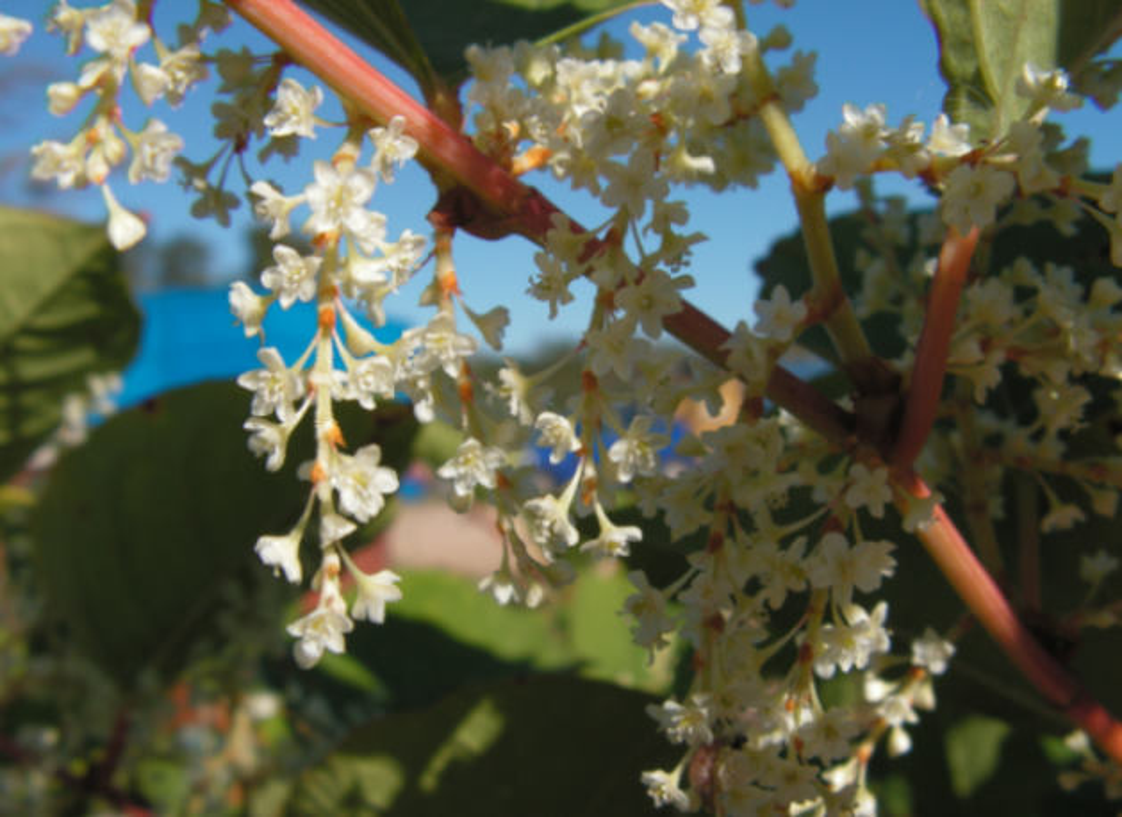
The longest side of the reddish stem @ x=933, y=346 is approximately 24 millimetres.
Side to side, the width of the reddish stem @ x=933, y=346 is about 3 millimetres.
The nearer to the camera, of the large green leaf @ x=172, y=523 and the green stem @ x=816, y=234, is the green stem.
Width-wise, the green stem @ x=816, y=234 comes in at 2 millimetres.
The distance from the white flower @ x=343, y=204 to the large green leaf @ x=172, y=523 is 186 millimetres.
